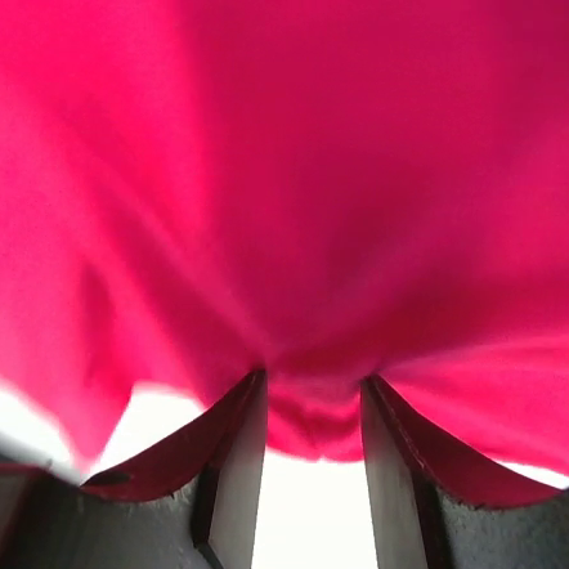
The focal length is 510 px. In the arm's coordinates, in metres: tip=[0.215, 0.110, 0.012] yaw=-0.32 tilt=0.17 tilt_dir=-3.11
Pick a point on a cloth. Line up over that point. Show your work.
Cloth: at (345, 167)
Where the gripper would land: (311, 377)
Error right in the image ~ 0.005 m
Error up in the image ~ 0.066 m
Image right, in the arm's axes = (cos(yaw), sin(yaw)) = (cos(-0.32), sin(-0.32)) = (0.949, -0.315)
Image up, in the arm's axes = (-sin(yaw), cos(yaw)) = (0.315, 0.949)
Move = error right * image right + error up * image up = 0.005 * (0.949, -0.315) + 0.066 * (0.315, 0.949) = (0.026, 0.061) m
Goal = tip + move = (0.215, 0.110) + (0.026, 0.061) = (0.241, 0.171) m
Length of the move = sqrt(0.026**2 + 0.061**2) = 0.066 m
Lined up before moving (within 0.02 m)? 0.066 >= 0.02, so no
